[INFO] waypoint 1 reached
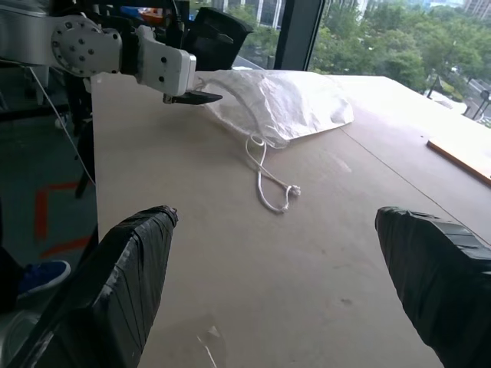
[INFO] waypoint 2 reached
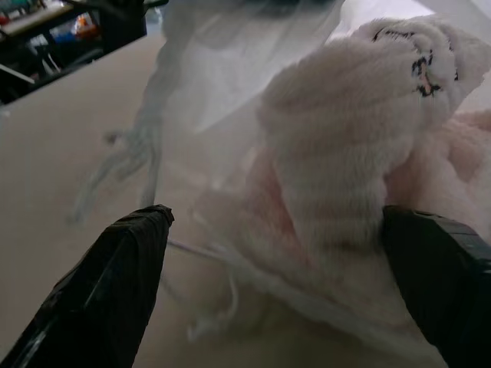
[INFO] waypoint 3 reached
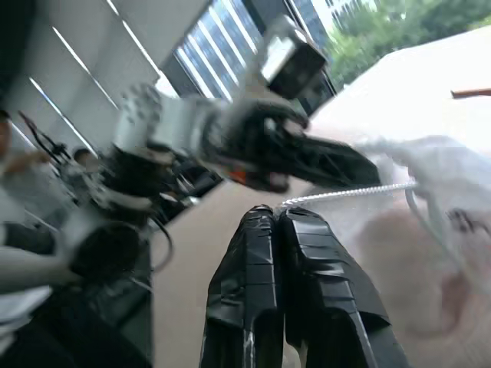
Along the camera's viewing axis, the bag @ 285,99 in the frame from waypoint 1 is 495 millimetres out.
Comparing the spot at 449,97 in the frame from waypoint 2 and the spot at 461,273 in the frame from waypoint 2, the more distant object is the spot at 449,97 in the frame from waypoint 2.
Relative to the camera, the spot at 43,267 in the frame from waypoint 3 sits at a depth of 299 millimetres.
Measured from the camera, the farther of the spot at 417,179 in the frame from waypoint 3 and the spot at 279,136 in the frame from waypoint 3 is the spot at 279,136 in the frame from waypoint 3.
